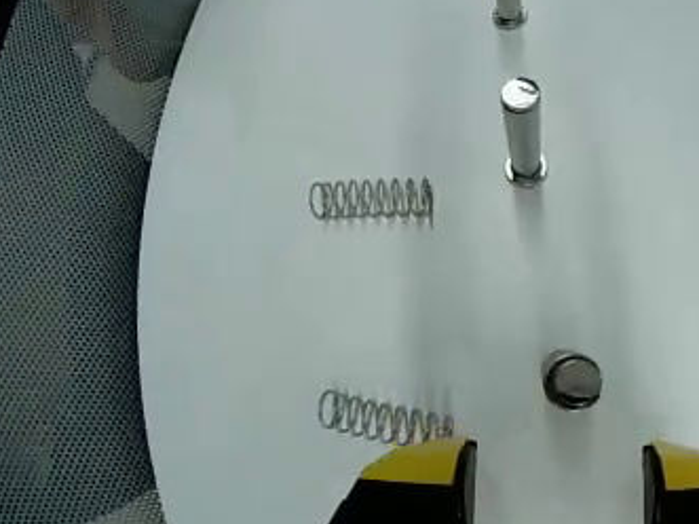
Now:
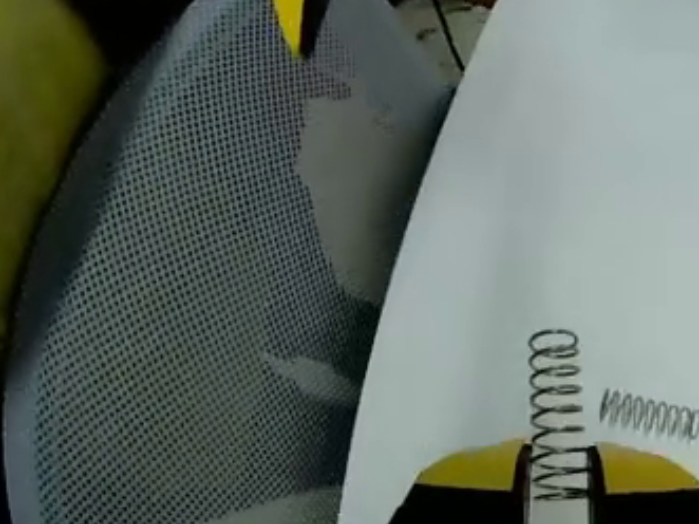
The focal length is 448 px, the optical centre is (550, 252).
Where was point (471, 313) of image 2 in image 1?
[210, 165]
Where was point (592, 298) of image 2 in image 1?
[312, 104]
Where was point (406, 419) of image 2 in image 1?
[173, 294]
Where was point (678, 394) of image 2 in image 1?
[415, 172]
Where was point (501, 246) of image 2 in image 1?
[233, 92]
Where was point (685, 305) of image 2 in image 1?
[413, 75]
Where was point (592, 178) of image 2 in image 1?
out of view
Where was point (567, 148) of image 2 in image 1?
out of view
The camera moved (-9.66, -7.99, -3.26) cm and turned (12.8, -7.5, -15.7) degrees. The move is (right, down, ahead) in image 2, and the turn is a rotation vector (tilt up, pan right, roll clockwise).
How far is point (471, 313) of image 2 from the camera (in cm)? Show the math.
Match in image 1: (210, 165)
Lens distortion: too large to triangulate
Depth ≈ 24.9 cm
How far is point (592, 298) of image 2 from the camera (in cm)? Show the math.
Match in image 1: (312, 104)
Lens distortion: too large to triangulate
Depth ≈ 25.1 cm
